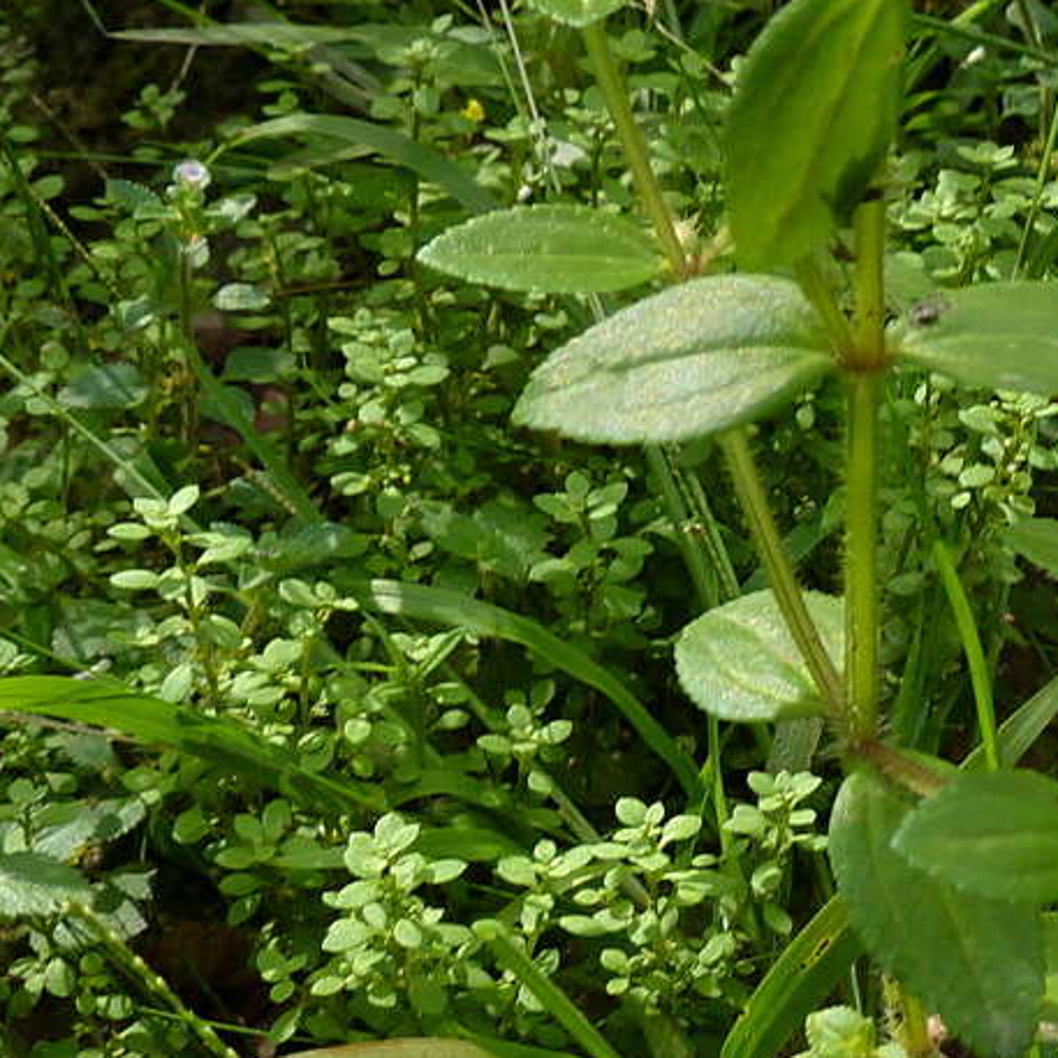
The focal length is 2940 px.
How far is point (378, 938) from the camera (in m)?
0.398
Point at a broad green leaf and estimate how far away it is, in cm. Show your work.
Pixel: (679, 364)
Edge pixels: (517, 413), (816, 322)
Size in the image = sqrt((816 - 517)^2 + (413 - 322)^2) = 313 px
True size: about 3.2 cm
Depth = focal length * true size / size in the image = 2940 * 3.2 / 313 = 30.1 cm
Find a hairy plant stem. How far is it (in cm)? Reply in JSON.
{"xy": [684, 265], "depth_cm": 33.1}
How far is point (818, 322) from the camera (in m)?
0.306
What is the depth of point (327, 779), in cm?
42.2
